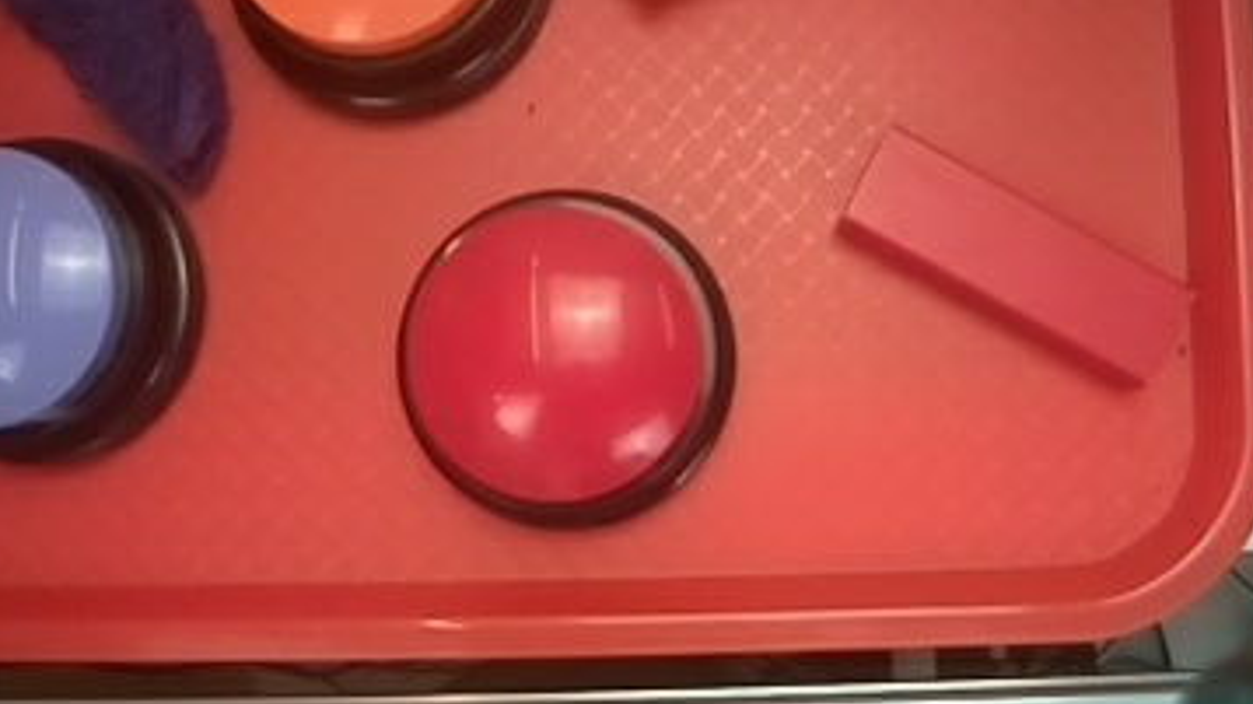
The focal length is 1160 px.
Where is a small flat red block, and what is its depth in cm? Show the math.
Location: (1013, 253)
Edge pixels: (863, 178), (1181, 349)
Size in the image = √((1181 - 863)² + (349 - 178)²) = 361 px
Actual size ≈ 9.4 cm
Distance from the camera = focal length × actual size / size in the image = 1160 × 9.4 / 361 = 30.2 cm
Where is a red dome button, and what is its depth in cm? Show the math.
Location: (561, 348)
Edge pixels: (565, 194), (565, 527)
Size in the image = 527 - 194 = 333 px
Actual size ≈ 8.6 cm
Distance from the camera = focal length × actual size / size in the image = 1160 × 8.6 / 333 = 30.0 cm
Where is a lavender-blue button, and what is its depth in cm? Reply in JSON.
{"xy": [8, 288], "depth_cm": 28.5}
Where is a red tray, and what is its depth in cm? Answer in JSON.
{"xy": [1079, 516], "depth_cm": 31.5}
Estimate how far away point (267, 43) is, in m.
0.304
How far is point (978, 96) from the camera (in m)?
0.319
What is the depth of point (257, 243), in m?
0.317
